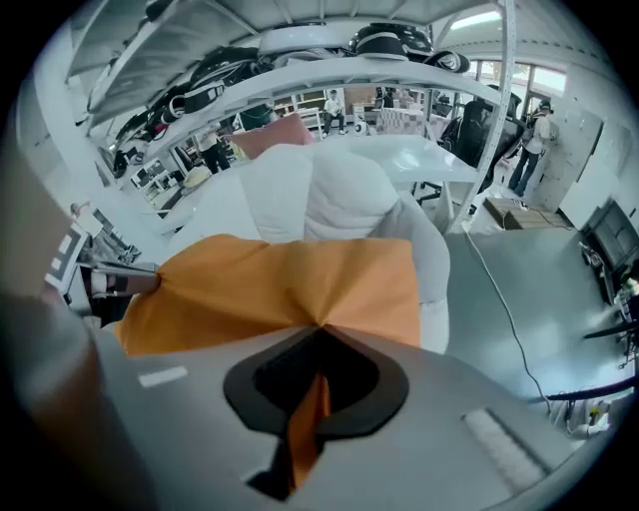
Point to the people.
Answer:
[334,103]

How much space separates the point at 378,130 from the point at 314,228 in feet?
7.836

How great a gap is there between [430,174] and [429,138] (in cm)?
55.2

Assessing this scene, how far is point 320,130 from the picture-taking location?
3.234m

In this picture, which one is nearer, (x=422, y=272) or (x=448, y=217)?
(x=422, y=272)

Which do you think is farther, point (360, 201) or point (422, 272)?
point (360, 201)

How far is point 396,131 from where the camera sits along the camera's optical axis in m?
1.358

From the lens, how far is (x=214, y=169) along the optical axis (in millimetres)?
1972

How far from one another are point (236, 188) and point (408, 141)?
0.978 metres

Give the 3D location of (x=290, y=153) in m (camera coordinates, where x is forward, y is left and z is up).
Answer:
(0.375, 0.091, 0.283)

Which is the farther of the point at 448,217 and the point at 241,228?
the point at 448,217

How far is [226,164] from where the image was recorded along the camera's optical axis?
201.0cm

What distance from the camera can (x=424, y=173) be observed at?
0.492m

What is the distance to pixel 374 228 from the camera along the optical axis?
38.4 cm

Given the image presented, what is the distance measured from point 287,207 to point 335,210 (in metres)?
0.148

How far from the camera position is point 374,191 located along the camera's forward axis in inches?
13.57

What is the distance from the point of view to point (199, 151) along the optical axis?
167.9cm

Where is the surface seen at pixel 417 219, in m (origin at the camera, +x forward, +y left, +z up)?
(0.311, -0.221, 0.079)
